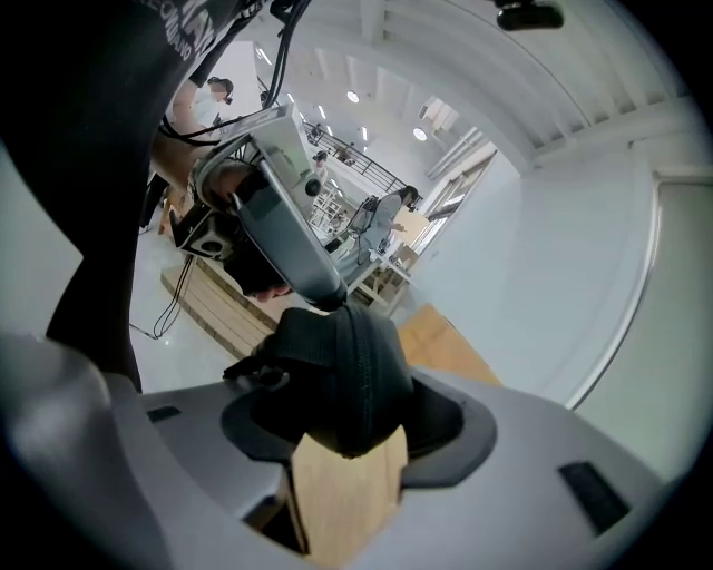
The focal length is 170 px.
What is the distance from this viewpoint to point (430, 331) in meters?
1.097

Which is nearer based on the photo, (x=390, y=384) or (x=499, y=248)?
(x=390, y=384)

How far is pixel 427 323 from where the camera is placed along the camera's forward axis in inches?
46.52

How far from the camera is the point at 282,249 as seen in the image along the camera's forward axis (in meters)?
0.104

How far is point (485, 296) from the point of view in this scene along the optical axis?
943mm

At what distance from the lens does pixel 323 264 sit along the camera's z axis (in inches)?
4.37

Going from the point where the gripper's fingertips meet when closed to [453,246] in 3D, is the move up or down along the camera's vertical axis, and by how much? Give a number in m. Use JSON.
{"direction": "up", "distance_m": 0.438}

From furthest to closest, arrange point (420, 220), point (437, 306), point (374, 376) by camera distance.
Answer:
point (420, 220) → point (437, 306) → point (374, 376)

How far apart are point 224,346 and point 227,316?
207mm

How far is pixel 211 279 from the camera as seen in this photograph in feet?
3.451

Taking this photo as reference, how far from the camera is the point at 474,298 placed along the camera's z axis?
102.0cm

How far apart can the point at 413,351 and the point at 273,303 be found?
110.1 cm

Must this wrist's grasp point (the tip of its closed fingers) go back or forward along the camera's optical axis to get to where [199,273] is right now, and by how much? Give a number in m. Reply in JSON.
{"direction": "forward", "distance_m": 0.913}

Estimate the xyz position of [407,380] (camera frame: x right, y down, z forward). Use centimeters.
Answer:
(2.9, 5.7, 8.6)

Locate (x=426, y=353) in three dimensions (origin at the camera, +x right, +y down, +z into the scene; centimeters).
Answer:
(44.9, 46.9, 98.3)

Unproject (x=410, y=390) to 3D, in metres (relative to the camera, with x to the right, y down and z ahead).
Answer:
(0.031, 0.062, 0.083)

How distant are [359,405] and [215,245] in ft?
0.562

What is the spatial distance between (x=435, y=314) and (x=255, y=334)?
1.283m

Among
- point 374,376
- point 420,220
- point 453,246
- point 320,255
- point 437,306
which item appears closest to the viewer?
point 374,376

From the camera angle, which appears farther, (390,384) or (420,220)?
(420,220)

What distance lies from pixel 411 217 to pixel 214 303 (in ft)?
10.271

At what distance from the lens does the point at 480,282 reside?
1.059m

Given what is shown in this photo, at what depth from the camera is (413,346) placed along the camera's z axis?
112.1cm

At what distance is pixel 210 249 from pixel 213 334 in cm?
108.4

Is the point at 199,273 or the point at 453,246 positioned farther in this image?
the point at 453,246

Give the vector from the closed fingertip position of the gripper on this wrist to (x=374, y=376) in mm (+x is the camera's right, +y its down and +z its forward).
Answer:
(17, -3, -27)

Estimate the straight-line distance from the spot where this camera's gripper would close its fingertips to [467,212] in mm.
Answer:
2541
